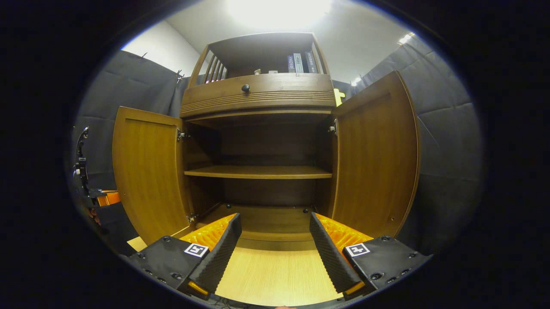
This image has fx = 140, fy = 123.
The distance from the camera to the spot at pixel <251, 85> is 40 cm.
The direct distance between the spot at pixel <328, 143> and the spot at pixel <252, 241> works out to 58 cm.
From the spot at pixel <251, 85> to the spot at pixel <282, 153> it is 43 cm.
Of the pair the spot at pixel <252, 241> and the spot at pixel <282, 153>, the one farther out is the spot at pixel <282, 153>.
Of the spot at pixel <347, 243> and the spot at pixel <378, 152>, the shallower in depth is the spot at pixel <347, 243>.
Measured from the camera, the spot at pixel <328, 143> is 47 cm away.
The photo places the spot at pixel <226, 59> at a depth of 63 cm.
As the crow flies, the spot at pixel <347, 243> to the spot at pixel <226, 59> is 103 cm.
